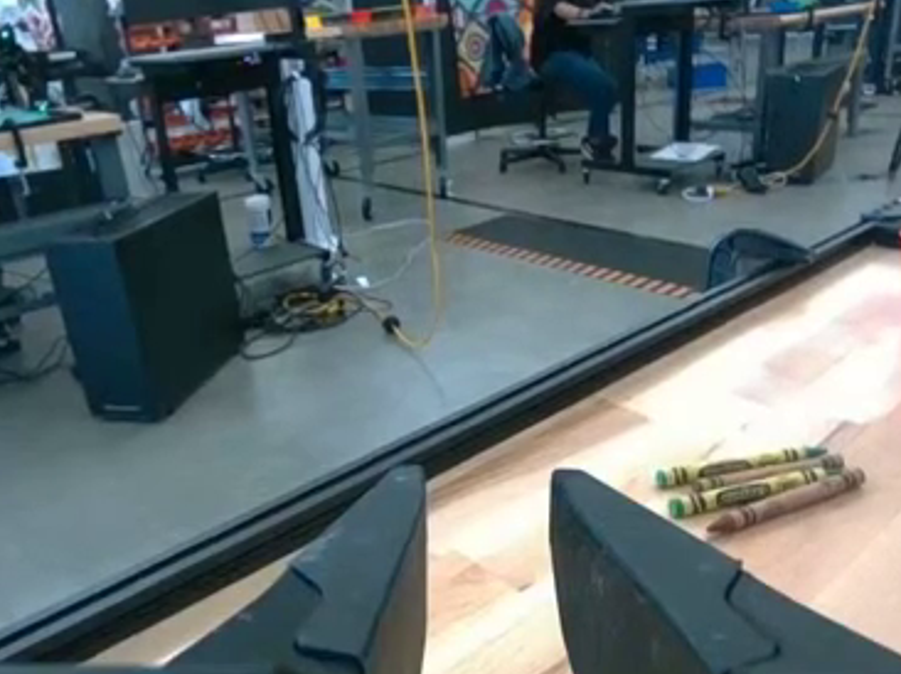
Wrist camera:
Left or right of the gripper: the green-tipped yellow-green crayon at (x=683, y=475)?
right
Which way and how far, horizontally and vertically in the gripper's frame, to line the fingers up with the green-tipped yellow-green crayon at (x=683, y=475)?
right: 12.1 centimeters and down: 13.2 centimeters
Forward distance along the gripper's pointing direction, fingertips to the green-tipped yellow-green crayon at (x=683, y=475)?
25.8 centimeters
